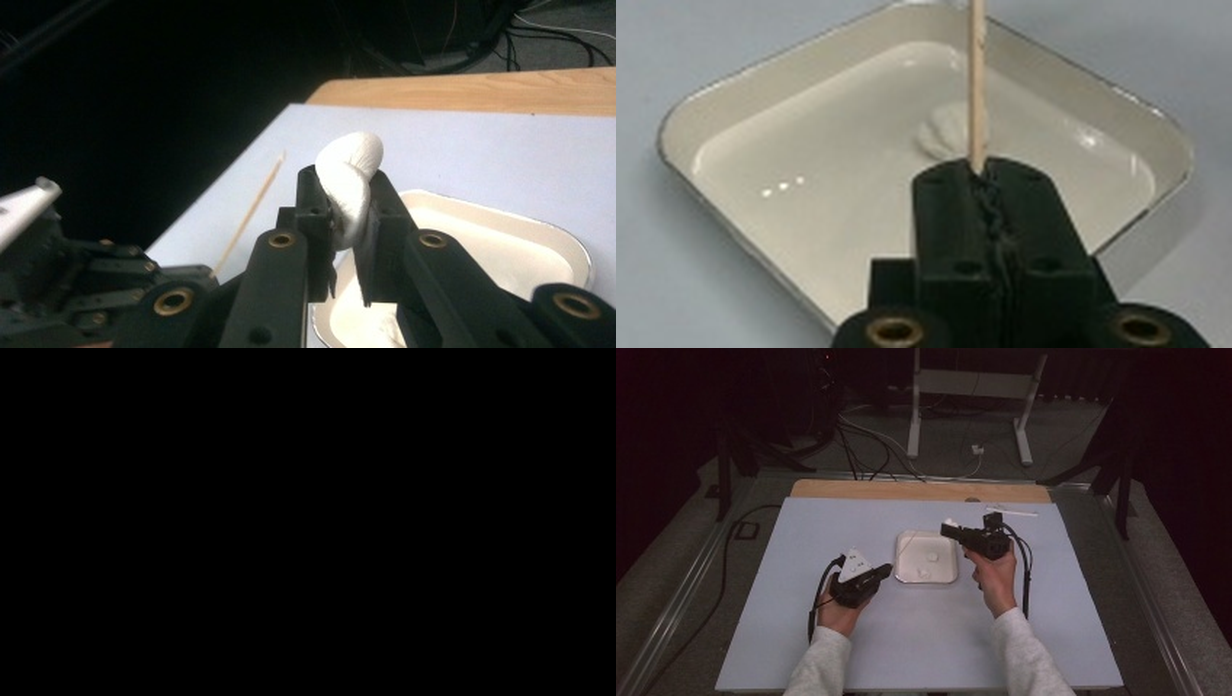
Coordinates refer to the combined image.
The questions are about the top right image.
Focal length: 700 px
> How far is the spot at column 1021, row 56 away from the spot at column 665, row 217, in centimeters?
15.5
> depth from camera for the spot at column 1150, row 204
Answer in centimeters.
25.2
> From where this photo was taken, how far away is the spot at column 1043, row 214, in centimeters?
9.1
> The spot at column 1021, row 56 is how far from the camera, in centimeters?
29.6
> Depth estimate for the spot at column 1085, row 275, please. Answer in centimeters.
7.7
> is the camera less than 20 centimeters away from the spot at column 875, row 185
No
